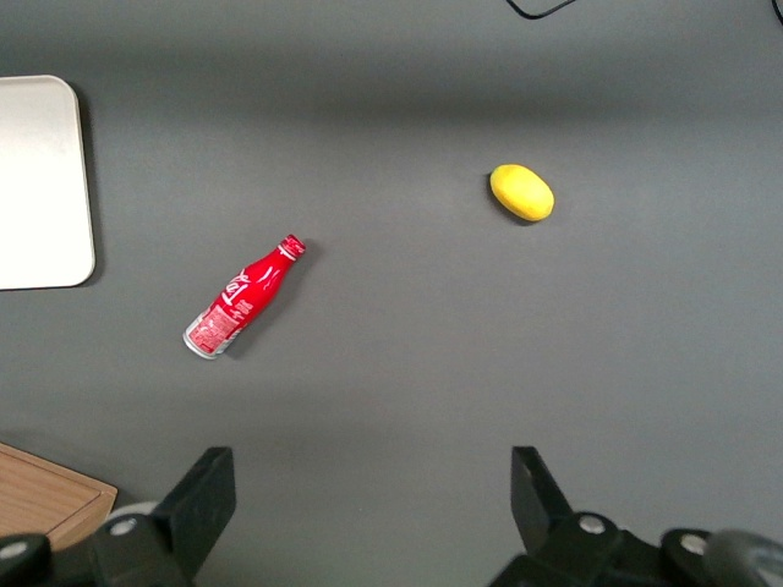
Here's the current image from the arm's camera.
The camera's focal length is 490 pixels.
Operator: The bottle near [242, 300] lands on which side, right or left, if the image is flipped top-to-bottom? Answer in JSON.
Robot: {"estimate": "left"}
Operator: If this photo were turned upside down, which would then appear higher in it: the yellow fruit near [523, 191] or the bottle near [242, 300]? Answer in JSON.
Robot: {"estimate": "the bottle"}
Operator: From the camera, which is not to the right of the other, the bottle near [242, 300] or the yellow fruit near [523, 191]? Answer in JSON.
Robot: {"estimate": "the bottle"}
Operator: If the photo is trimmed a little at a time from the bottom, which of the bottle near [242, 300] or the yellow fruit near [523, 191] gets cut off first? Answer in JSON.
Robot: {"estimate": "the bottle"}
